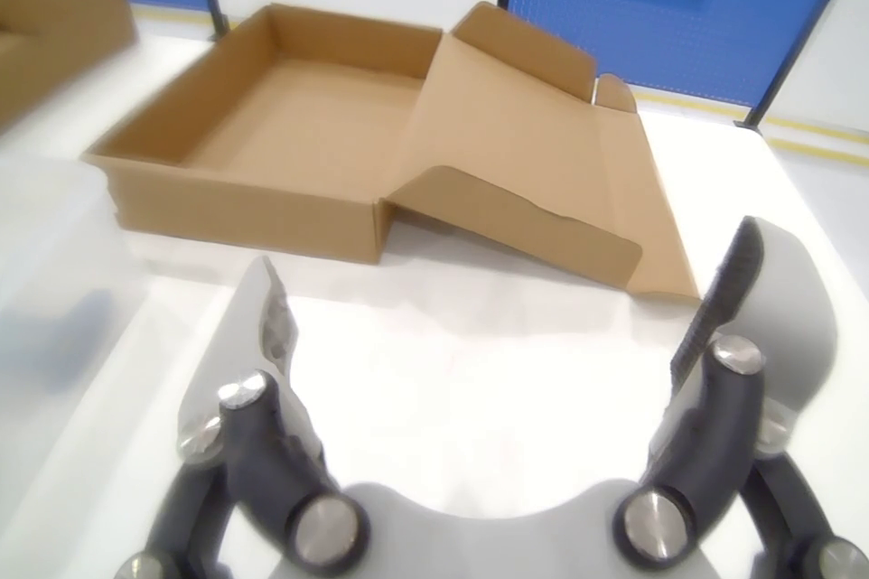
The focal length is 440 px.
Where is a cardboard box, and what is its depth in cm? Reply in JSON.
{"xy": [308, 125], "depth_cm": 45.6}
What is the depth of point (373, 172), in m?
0.419
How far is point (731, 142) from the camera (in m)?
0.565
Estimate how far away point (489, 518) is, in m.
0.235
